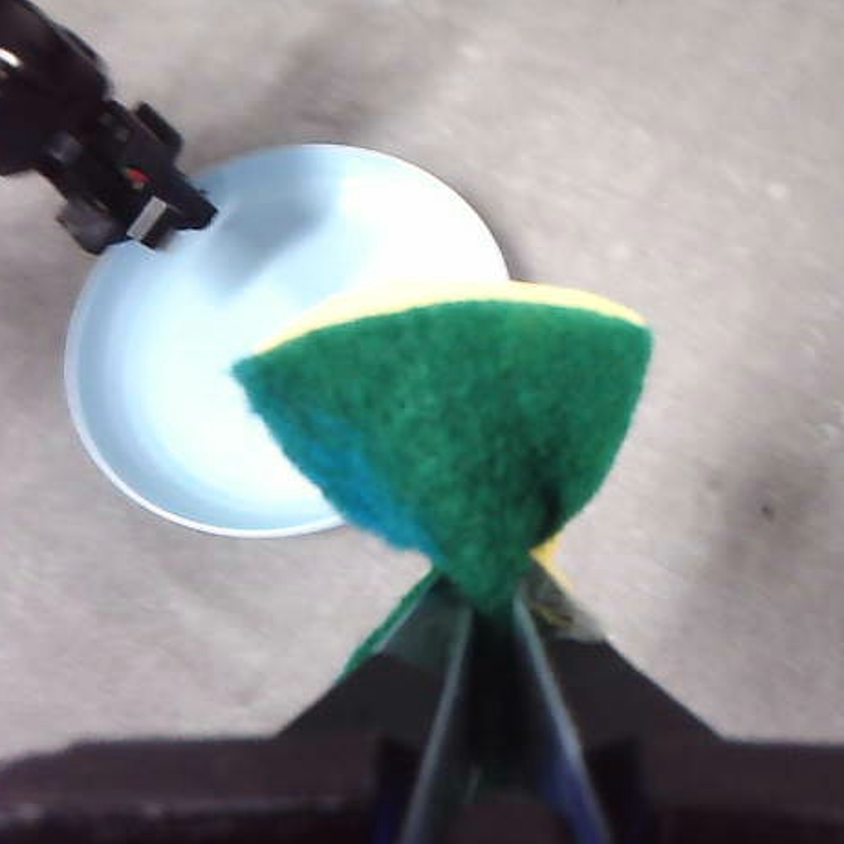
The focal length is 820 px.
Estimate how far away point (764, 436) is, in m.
0.363
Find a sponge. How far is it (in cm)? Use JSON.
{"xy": [454, 414], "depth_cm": 11.0}
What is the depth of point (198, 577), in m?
0.358
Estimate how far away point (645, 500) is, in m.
0.355
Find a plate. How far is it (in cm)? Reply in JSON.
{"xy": [313, 222], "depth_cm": 41.8}
